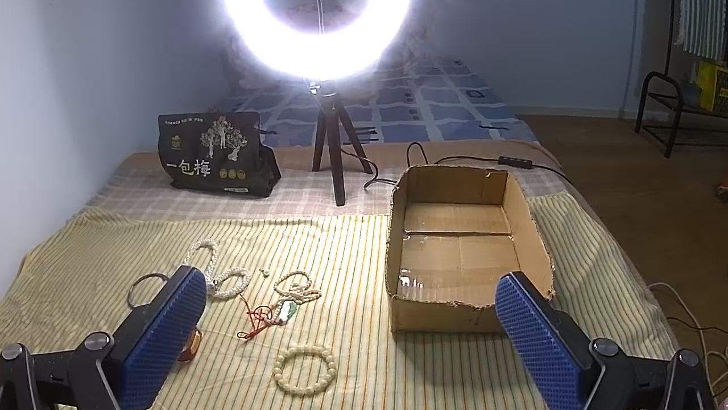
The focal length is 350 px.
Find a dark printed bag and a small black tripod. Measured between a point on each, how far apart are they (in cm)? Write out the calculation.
Dark printed bag: at (210, 152), depth ≈ 59.6 cm
Small black tripod: at (334, 113), depth ≈ 56.4 cm
Offset across the image ≈ 23.2 cm
Depth offset = 59.6 - 56.4 = 3.2 cm
Distance = √(offset across the image² + depth offset²) = √(23.2² + 3.2²) = 23.4 cm
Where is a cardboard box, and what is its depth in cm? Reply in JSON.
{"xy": [463, 226], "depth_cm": 47.4}
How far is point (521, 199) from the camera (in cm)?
43.0
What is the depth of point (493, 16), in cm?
160.3
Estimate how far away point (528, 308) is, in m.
0.082
